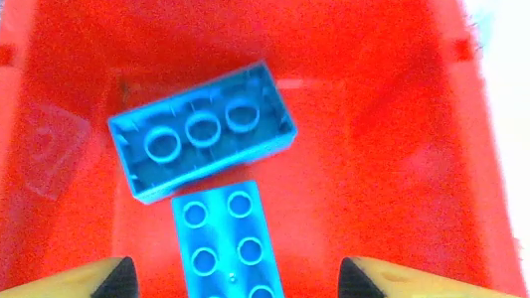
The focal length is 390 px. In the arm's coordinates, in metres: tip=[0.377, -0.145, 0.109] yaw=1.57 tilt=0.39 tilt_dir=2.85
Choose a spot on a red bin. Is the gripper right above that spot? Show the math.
Red bin: pixel (0, 144)
Spot straight below the gripper: (224, 226)
Gap right in the picture ≈ -0.061 m
Gap up in the picture ≈ 0.032 m
Picture right, in the arm's axes = (cos(yaw), sin(yaw)) = (cos(1.57), sin(1.57)) = (0.001, 1.000)
Picture up, in the arm's axes = (-sin(yaw), cos(yaw)) = (-1.000, 0.001)
Move = gap right · picture right + gap up · picture up = -0.061 · (0.001, 1.000) + 0.032 · (-1.000, 0.001) = (-0.032, -0.061) m
Target = tip + move = (0.377, -0.145) + (-0.032, -0.061) = (0.345, -0.206) m
Length of the move = √((-0.032)² + (-0.061)²) = 0.069 m
Lined up (within 0.02 m)? 0.069 ≥ 0.02, so no
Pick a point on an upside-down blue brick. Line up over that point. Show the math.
Upside-down blue brick: pixel (203, 138)
Spot straight below the gripper: (224, 226)
Gap right in the picture ≈ -0.006 m
Gap up in the picture ≈ 0.029 m
Picture right, in the arm's axes = (cos(yaw), sin(yaw)) = (cos(1.57), sin(1.57)) = (0.001, 1.000)
Picture up, in the arm's axes = (-sin(yaw), cos(yaw)) = (-1.000, 0.001)
Move = gap right · picture right + gap up · picture up = -0.006 · (0.001, 1.000) + 0.029 · (-1.000, 0.001) = (-0.029, -0.006) m
Target = tip + move = (0.377, -0.145) + (-0.029, -0.006) = (0.348, -0.151) m
Length of the move = √((-0.029)² + (-0.006)²) = 0.030 m
Lined up to begin with (within 0.02 m)? 0.030 ≥ 0.02, so no
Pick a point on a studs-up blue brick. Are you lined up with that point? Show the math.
Studs-up blue brick: pixel (233, 277)
Spot straight below the gripper: (224, 226)
Gap right in the picture ≈ 0.002 m
Gap up in the picture ≈ -0.015 m
Picture right, in the arm's axes = (cos(yaw), sin(yaw)) = (cos(1.57), sin(1.57)) = (0.001, 1.000)
Picture up, in the arm's axes = (-sin(yaw), cos(yaw)) = (-1.000, 0.001)
Move = gap right · picture right + gap up · picture up = 0.002 · (0.001, 1.000) + (-0.015) · (-1.000, 0.001) = (0.015, 0.002) m
Target = tip + move = (0.377, -0.145) + (0.015, 0.002) = (0.392, -0.143) m
Length of the move = √(0.015² + 0.002²) = 0.015 m
Lined up (within 0.02 m)? 0.015 < 0.02, so yes
